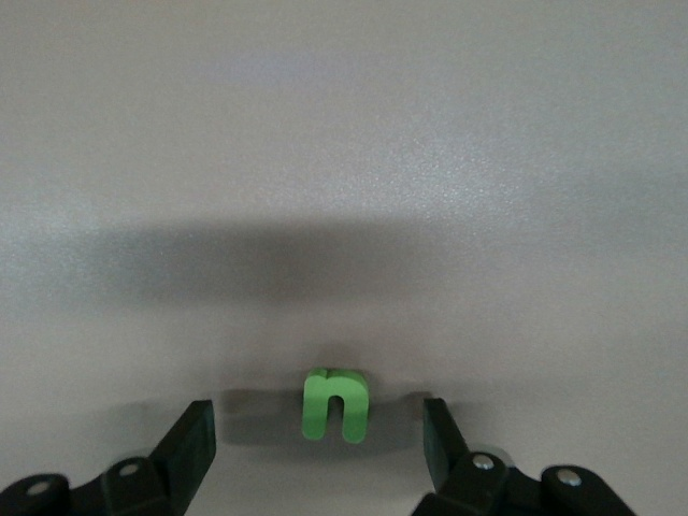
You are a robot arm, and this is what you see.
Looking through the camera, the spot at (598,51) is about 145 mm away.
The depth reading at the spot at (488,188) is 149 mm.
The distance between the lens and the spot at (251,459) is 157 mm.
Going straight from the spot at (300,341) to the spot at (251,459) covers 50 mm.
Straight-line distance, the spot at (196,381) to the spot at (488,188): 129 mm.
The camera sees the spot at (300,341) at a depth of 154 mm.
